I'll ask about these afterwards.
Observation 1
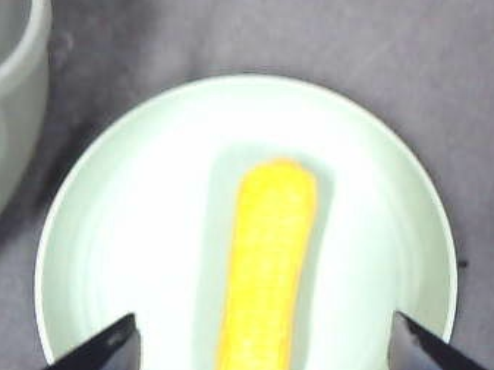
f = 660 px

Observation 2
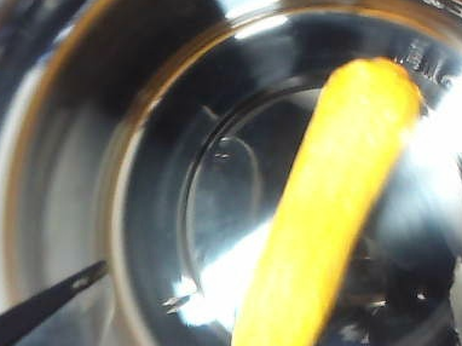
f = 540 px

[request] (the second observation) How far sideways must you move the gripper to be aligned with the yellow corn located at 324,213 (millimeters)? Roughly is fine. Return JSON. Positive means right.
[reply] {"right_mm": 16}
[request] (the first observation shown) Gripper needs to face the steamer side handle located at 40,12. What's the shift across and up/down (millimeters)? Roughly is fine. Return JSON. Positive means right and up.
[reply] {"right_mm": -83, "up_mm": 50}
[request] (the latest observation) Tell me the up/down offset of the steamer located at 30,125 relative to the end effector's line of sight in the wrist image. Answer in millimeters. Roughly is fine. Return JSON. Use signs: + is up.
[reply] {"up_mm": 19}
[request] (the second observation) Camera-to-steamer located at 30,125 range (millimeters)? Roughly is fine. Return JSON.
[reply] {"estimate_mm": 186}
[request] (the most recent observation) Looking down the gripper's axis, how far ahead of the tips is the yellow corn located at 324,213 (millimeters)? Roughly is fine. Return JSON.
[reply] {"estimate_mm": 68}
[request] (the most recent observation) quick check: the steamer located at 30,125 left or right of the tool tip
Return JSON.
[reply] {"estimate": "left"}
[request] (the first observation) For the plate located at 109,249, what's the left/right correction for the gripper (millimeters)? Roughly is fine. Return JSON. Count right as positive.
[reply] {"right_mm": -80}
